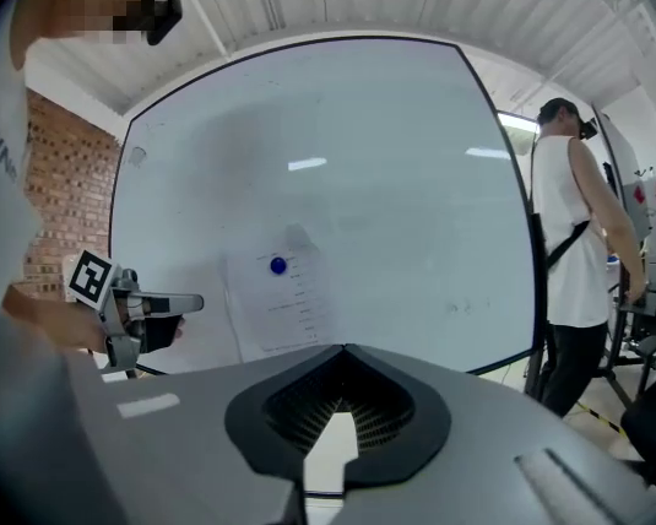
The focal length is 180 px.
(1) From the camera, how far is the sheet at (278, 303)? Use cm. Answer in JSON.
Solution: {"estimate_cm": 34.0}
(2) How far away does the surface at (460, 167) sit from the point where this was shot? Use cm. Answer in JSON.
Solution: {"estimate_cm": 29.8}
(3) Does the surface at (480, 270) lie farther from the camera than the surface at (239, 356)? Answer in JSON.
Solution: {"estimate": false}
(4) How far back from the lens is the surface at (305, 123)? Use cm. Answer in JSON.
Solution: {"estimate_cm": 33.2}
